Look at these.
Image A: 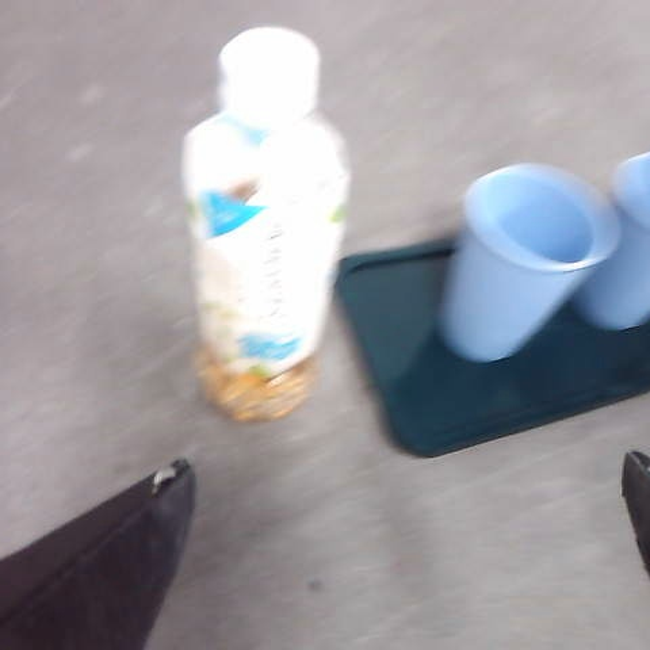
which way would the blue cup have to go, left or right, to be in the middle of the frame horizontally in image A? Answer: Left.
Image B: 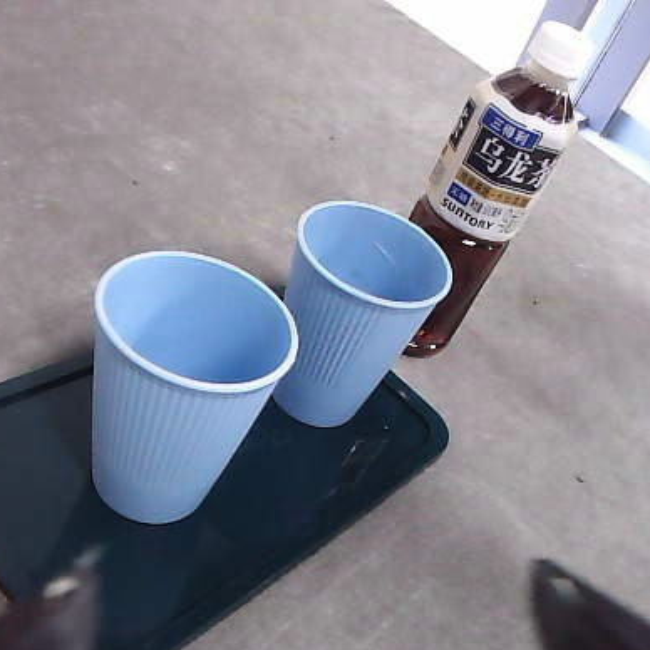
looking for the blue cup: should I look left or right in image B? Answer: Left.
